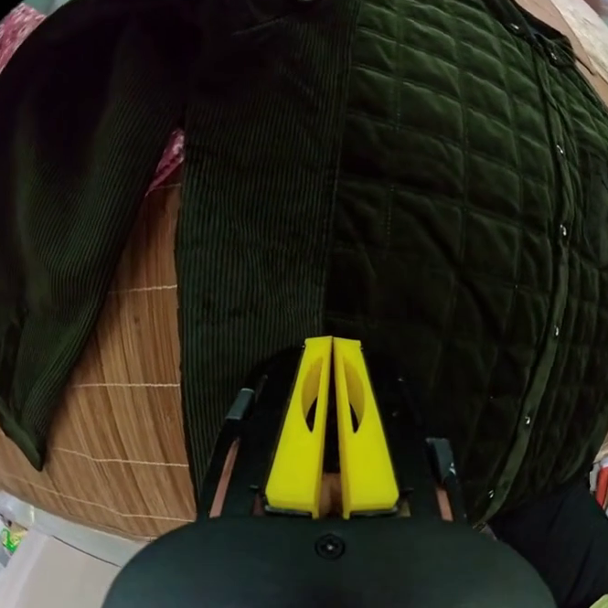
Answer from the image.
<question>Depth estimate for the surface at (x=506, y=400), please. I need it in cm. Leave out the unit.</question>
<answer>13.9</answer>
<question>Tell me the distance between the camera and the surface at (x=526, y=403). I need it in cm. Leave out the unit.</question>
<answer>13.9</answer>
<question>So how far away from us is the surface at (x=430, y=179) in this picture? I need it in cm. Leave out the unit.</question>
<answer>12.5</answer>
<question>What's the distance from my viewpoint to the surface at (x=455, y=236)? I need it in cm. Leave out the unit.</question>
<answer>12.8</answer>
